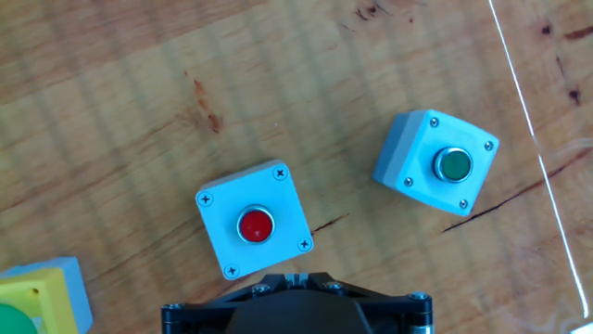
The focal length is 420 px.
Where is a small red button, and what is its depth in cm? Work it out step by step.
Pixel: (256, 225)
Opposite edges: (249, 240), (263, 213)
Size in pixels = sqrt((263 - 249)^2 + (240 - 213)^2) = 30 px
Physical size ≈ 2.3 cm
Distance from the camera = focal length * physical size / size in pixels = 420 * 2.3 / 30 = 32.2 cm
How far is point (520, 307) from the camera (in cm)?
45.8
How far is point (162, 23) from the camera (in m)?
0.379
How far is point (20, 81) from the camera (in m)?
0.369
